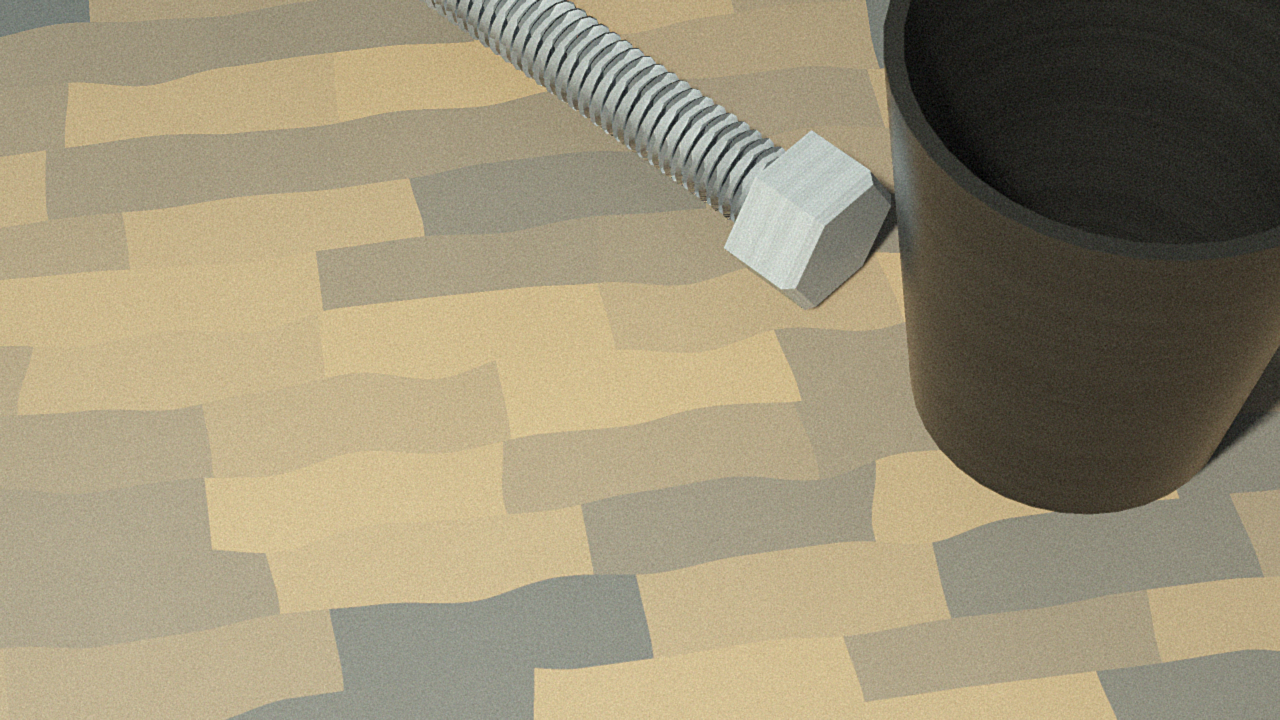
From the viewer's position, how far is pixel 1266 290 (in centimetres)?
40.0

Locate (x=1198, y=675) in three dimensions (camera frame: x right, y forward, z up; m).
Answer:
(0.088, 0.439, -0.050)

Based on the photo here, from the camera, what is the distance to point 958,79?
0.444 meters

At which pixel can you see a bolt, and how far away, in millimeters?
(754,184), 467 millimeters

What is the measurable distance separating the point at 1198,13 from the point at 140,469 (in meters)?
0.187

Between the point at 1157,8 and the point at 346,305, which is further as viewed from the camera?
the point at 346,305

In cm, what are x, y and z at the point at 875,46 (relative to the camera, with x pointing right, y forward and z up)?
(4.4, 52.0, 5.9)

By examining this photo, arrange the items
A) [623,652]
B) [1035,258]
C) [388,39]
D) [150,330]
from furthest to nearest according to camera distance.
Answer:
[388,39] → [150,330] → [623,652] → [1035,258]

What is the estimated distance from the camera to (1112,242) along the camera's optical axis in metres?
0.387

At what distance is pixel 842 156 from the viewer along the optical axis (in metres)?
0.470

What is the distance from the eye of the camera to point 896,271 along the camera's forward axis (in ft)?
1.599

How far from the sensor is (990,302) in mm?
411

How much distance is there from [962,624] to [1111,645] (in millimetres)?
24

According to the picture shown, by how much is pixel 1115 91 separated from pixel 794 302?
0.066 metres

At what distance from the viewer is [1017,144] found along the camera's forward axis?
0.464 metres

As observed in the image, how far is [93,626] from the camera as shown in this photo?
0.441 meters

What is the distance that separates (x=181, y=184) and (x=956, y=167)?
162mm
